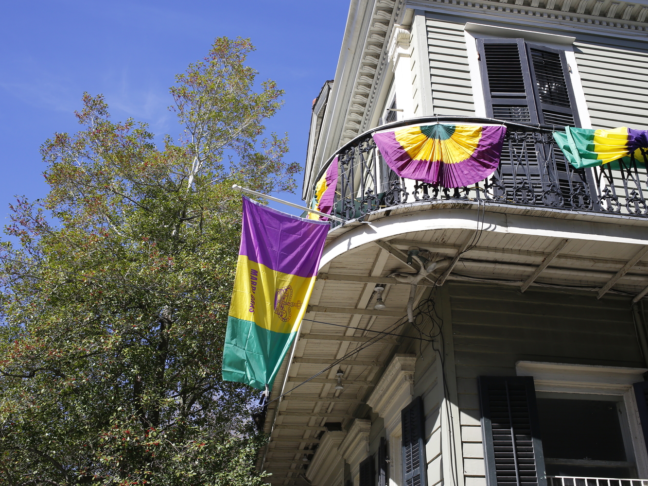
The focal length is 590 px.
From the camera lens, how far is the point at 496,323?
265 inches

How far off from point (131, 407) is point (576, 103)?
8665 millimetres

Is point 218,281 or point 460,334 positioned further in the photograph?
point 218,281

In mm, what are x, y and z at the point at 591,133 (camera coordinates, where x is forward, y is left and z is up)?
(6633, -3039, 1244)

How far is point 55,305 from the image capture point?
11.4 meters

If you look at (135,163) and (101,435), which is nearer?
(101,435)

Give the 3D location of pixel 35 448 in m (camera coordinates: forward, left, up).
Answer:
(9.75, 4.77, -3.40)

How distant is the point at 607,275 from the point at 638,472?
86.6 inches

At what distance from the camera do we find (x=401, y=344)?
8.10 metres

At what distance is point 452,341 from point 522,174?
217 cm

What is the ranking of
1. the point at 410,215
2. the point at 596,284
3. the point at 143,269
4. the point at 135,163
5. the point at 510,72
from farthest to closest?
the point at 135,163
the point at 143,269
the point at 510,72
the point at 596,284
the point at 410,215

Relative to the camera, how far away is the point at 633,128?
8.55m

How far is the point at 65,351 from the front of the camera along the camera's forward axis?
33.7 ft

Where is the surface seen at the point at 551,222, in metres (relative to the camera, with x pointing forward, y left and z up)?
(6.10, -2.37, 0.21)

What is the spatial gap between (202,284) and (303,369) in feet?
11.2

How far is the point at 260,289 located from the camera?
6062mm

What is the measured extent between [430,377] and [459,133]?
9.22ft

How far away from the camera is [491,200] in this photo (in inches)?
237

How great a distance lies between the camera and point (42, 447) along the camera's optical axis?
990cm

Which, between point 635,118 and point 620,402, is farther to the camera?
point 635,118

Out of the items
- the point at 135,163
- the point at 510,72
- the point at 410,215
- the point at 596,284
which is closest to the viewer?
the point at 410,215

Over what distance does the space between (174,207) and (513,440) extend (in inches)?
376

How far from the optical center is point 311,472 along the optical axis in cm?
1355
